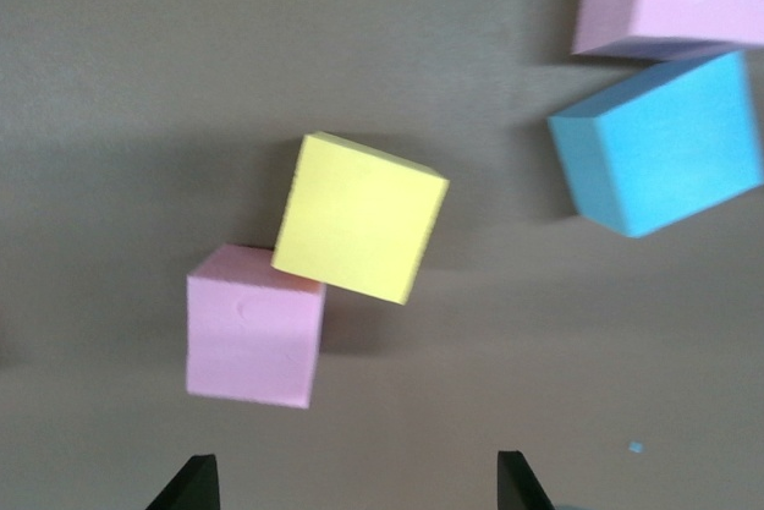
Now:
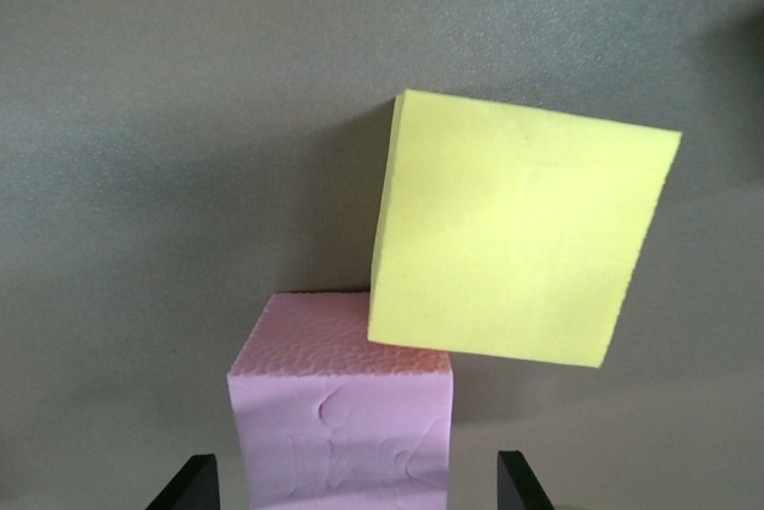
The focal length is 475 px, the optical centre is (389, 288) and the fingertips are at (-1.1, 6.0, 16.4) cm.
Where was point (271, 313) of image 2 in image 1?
[221, 253]
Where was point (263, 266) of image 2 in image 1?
[220, 223]
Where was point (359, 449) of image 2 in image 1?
[259, 335]
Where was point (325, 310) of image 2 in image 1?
[254, 256]
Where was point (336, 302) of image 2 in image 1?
[261, 253]
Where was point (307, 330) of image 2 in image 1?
[240, 263]
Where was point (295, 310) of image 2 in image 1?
[235, 253]
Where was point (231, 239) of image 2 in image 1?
[202, 202]
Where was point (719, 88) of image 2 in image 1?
[516, 160]
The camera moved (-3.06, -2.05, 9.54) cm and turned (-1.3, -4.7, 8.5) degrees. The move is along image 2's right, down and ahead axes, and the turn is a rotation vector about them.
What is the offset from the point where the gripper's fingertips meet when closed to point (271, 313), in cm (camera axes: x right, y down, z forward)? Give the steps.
Match in image 1: (221, 253)
Lens distortion: small
Corrected for the turn = (221, 253) rotated by (1.3, 4.7, -8.5) degrees = (259, 265)
Parallax in y = 265 - 313 = -48 px
Pixels from centre = 265 - 288 = -23 px
Depth = (focal length · move down - pixels from centre · move ahead) / parallax = (475 · (-2.05) - (-23) · 9.54) / (-48) = (-973.75 - (-219.42)) / (-48) = -754.33 / (-48) = 15.7 cm
Right of the camera = (x - centre x) · depth / focal length = (271 - 389) · 15.7 / 475 = -3.9 cm
Down from the camera = (y - centre y) · depth / focal length = (313 - 288) · 15.7 / 475 = 0.8 cm
Offset = (right, down, depth) - fingertips = (-3.9, 0.8, 15.7) - (-1.1, 6.0, 16.4) = (-2.8, -5.2, -0.7) cm
Between the fingers? no
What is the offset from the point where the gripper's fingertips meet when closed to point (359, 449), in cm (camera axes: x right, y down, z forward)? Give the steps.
Match in image 1: (259, 335)
Lens distortion: small
Corrected for the turn = (259, 335) rotated by (1.3, 4.7, -8.5) degrees = (308, 339)
Parallax in y = 339 - 449 = -110 px
Pixels from centre = 339 - 288 = 51 px
Depth = (focal length · move down - pixels from centre · move ahead) / parallax = (475 · (-2.05) - 51 · 9.54) / (-110) = (-973.75 - 486.54) / (-110) = -1460.29 / (-110) = 13.3 cm
Right of the camera = (x - centre x) · depth / focal length = (359 - 389) · 13.3 / 475 = -0.8 cm
Down from the camera = (y - centre y) · depth / focal length = (449 - 288) · 13.3 / 475 = 4.5 cm
Offset = (right, down, depth) - fingertips = (-0.8, 4.5, 13.3) - (-1.1, 6.0, 16.4) = (0.3, -1.5, -3.1) cm
Between the fingers? maybe
